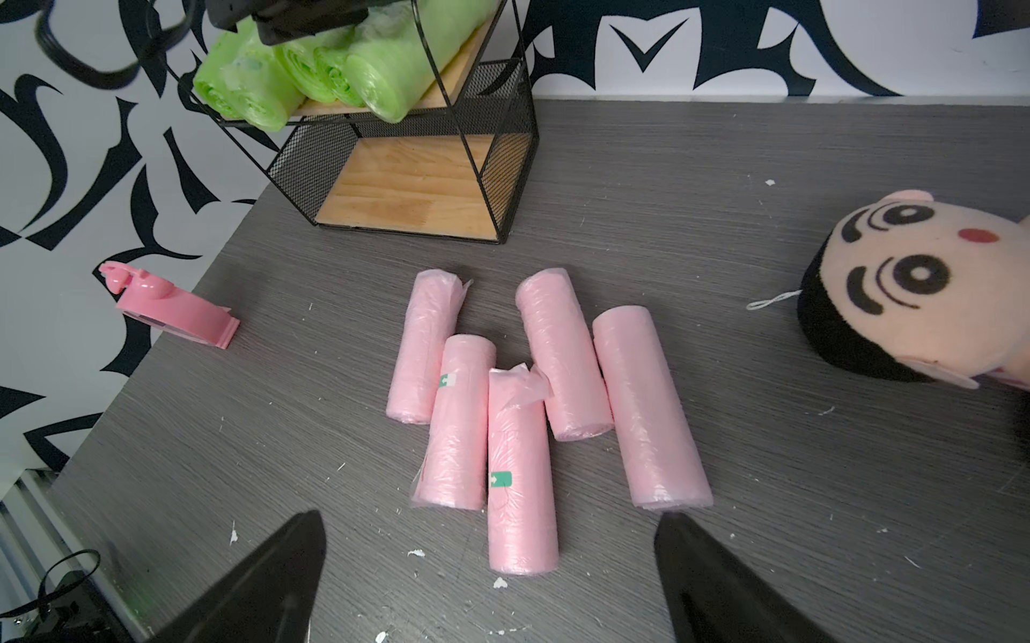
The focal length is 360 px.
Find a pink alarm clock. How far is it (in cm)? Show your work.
Location: (168, 312)
Edge pixels: (155, 328), (174, 285)
Span in the image = sqrt((174 - 155)**2 + (328 - 285)**2) = 47 px
Actual span ~ 5.4 cm
Depth = focal length * actual span / span in the image = 360 * 5.4 / 47 = 41.4 cm
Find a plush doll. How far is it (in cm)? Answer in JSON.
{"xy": [920, 289], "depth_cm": 20.0}
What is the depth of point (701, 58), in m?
0.419
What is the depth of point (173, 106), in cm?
53.8
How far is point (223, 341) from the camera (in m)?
0.471
